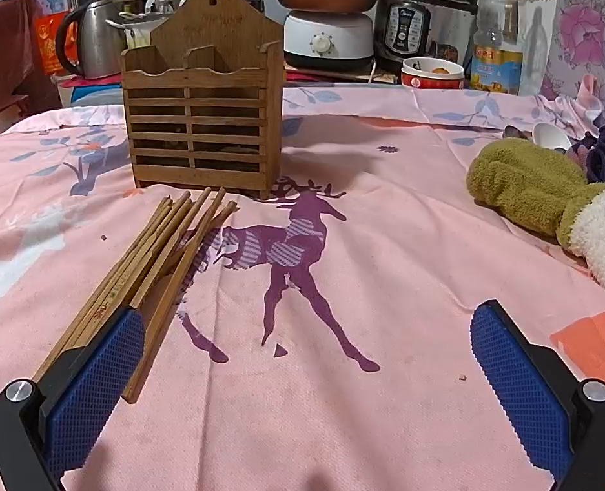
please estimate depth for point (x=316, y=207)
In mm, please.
The depth is 340 mm.

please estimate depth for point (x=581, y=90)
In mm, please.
The depth is 514 mm.

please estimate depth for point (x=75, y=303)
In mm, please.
The depth is 233 mm.

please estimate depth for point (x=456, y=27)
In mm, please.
The depth is 761 mm.

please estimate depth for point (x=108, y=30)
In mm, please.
The depth is 845 mm.

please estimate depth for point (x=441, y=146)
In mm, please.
The depth is 460 mm.

